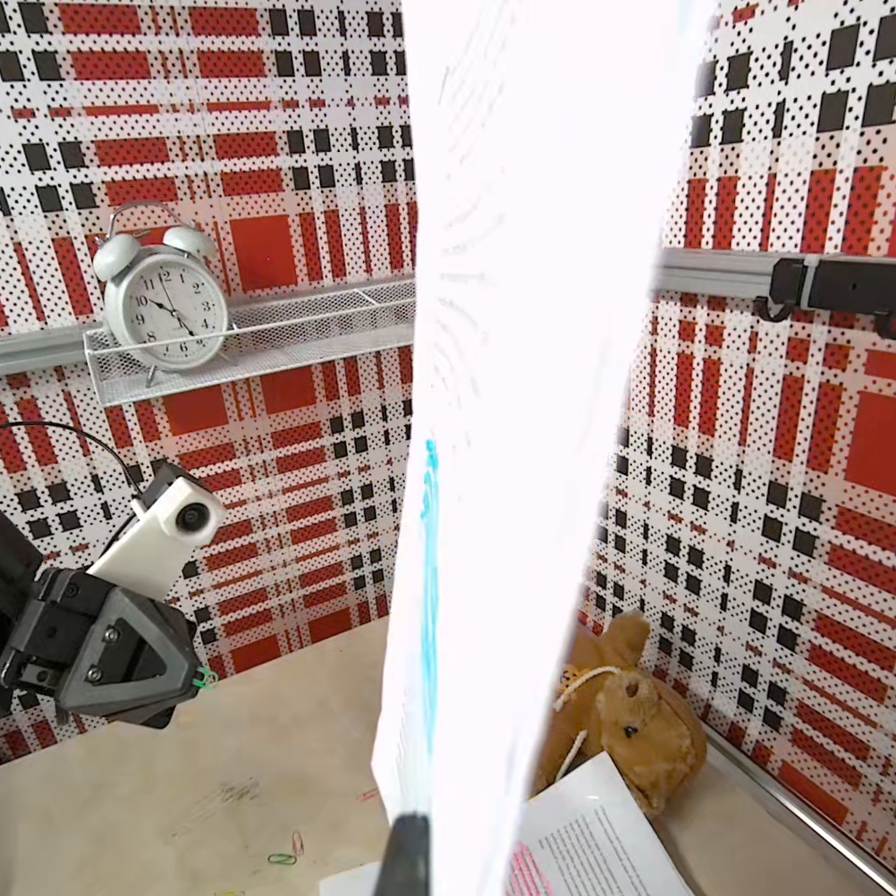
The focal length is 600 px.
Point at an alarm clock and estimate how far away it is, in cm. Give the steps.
Position in the image: (166, 305)
Edges: (104, 297), (212, 275)
Span in pixels = √((212 - 104)² + (297 - 275)²) = 110 px
Actual span ≈ 10.4 cm
Distance = focal length × actual span / span in pixels = 600 × 10.4 / 110 = 56.7 cm
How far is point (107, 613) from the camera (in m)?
0.348
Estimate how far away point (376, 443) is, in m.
0.865
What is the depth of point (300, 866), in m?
0.573
